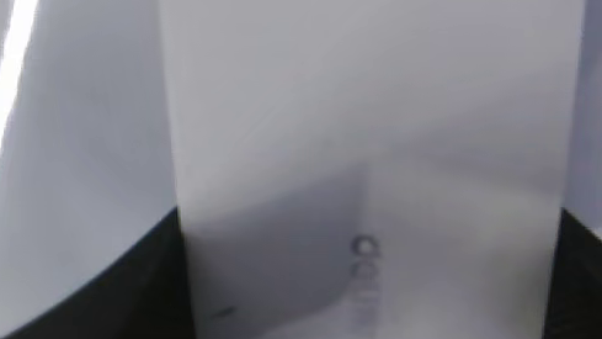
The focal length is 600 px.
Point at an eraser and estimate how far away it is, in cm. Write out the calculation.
Position in the image: (371, 105)
Edges: (171, 136), (569, 136)
Apparent size = 569 - 171 = 398 px
Physical size: about 6.0 cm
Distance = focal length * physical size / apparent size = 600 * 6.0 / 398 = 9.0 cm
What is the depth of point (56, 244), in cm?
17.4
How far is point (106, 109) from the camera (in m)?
0.153
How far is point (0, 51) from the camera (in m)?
0.153
